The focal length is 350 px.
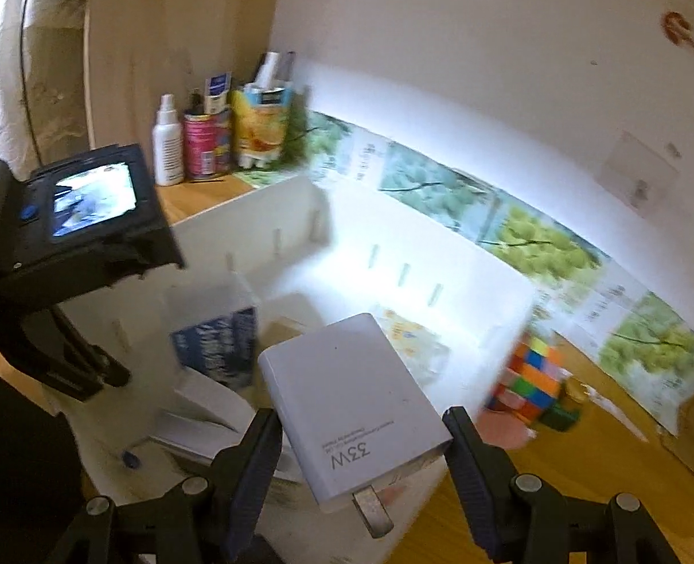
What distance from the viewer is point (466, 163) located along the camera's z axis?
15.49 inches

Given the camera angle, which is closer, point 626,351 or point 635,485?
point 635,485

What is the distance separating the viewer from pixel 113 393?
0.729 feet

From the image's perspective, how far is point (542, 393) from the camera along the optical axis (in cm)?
23.2

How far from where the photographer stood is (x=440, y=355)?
309 millimetres

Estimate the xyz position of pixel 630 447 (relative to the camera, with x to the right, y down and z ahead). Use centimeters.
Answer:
(30.1, 16.6, 25.5)

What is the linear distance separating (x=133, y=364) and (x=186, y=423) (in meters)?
0.12

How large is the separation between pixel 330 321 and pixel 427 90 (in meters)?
0.30

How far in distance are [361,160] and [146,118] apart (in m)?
0.32

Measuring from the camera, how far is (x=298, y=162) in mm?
564

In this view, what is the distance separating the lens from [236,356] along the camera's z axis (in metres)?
0.22

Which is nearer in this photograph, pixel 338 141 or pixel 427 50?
pixel 427 50

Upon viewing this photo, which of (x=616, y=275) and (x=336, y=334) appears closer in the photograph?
(x=336, y=334)

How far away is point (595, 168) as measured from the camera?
296 millimetres

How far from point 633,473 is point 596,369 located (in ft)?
0.44

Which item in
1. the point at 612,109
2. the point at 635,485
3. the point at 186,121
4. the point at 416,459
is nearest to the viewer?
the point at 416,459

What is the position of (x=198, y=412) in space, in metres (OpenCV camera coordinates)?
(-0.090, 0.076, 0.189)

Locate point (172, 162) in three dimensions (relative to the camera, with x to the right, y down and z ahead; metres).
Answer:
(-0.251, -0.179, 0.450)

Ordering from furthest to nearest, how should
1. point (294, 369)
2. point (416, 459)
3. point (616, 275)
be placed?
point (616, 275) > point (294, 369) > point (416, 459)

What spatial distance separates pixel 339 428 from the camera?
0.09 m

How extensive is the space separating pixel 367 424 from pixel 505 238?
0.38 m

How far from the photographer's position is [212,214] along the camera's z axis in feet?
0.90

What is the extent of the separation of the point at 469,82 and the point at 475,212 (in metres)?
0.16
